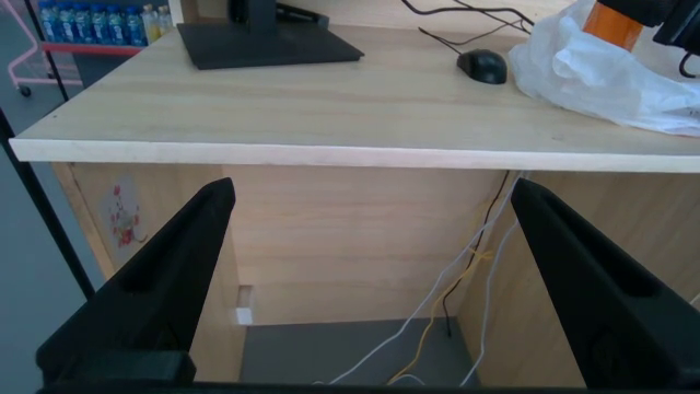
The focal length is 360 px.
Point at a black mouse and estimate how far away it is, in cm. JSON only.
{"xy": [479, 61], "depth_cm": 47.8}
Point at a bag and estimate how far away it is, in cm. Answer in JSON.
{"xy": [610, 83], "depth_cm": 34.4}
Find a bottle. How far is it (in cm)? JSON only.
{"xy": [47, 20], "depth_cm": 138.0}
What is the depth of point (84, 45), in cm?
145.7
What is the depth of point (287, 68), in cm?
45.3
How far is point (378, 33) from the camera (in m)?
0.64
